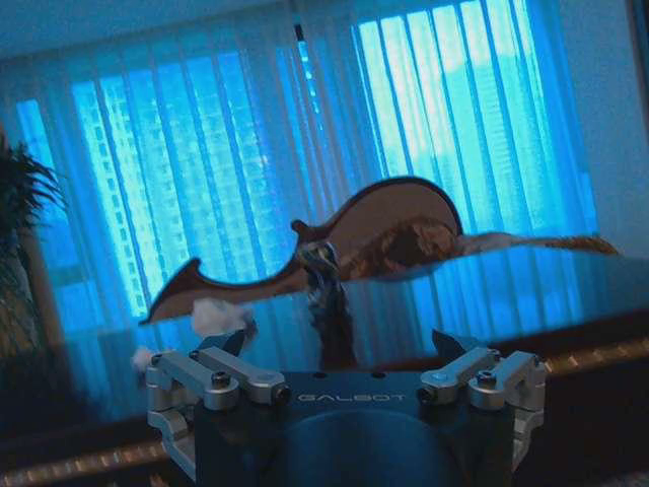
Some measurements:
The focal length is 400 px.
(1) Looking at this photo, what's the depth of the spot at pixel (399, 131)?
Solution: I'd say 2.58 metres.
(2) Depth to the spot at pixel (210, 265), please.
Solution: 2.58 metres or so.
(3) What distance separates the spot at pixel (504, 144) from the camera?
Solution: I'd estimate 2.58 metres.
